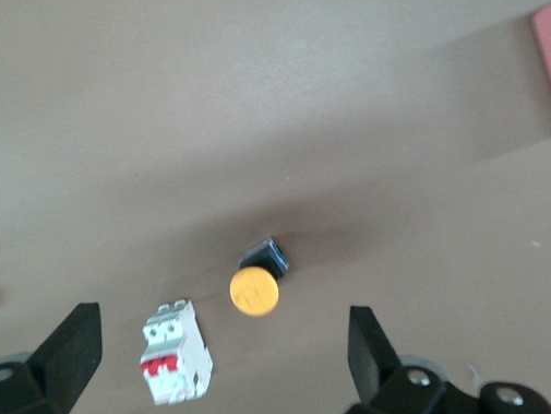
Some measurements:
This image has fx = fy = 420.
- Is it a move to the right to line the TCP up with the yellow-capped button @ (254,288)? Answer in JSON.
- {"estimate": true}
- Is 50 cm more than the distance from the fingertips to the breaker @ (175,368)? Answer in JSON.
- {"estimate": true}
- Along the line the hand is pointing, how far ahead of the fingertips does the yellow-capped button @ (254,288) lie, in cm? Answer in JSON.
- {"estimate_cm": 16.4}
